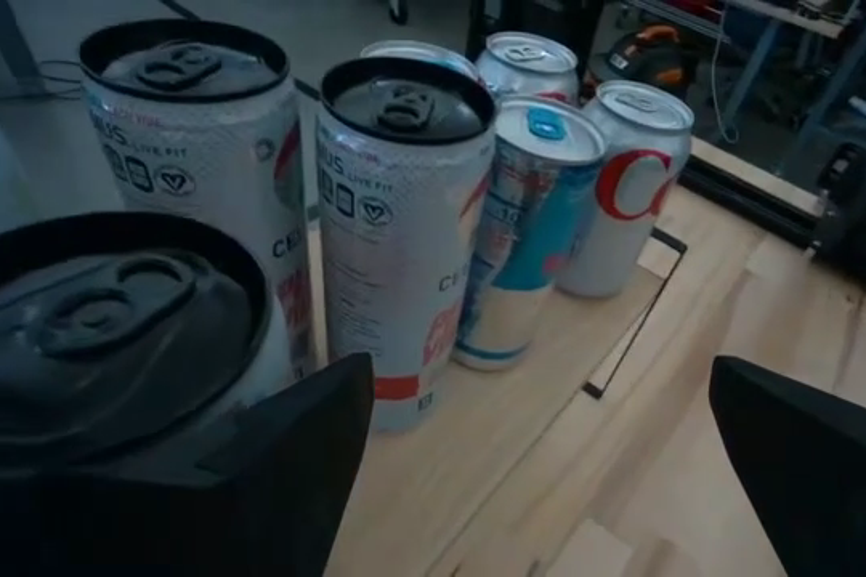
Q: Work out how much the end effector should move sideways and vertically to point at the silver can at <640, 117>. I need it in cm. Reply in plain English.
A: That's 5.8 centimetres to the right and 5.0 centimetres up.
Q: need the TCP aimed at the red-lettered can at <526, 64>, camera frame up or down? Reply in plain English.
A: Up, toward the red-lettered can at <526, 64>.
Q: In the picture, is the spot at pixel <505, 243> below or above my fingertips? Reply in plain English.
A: In the picture, the spot at pixel <505, 243> is above the fingertips.
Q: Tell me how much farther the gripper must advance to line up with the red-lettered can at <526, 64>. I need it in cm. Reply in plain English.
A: That'd be 21.5 centimetres.
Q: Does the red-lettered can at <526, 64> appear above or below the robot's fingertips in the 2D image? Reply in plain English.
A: In the 2D image, the red-lettered can at <526, 64> is above the robot's fingertips.
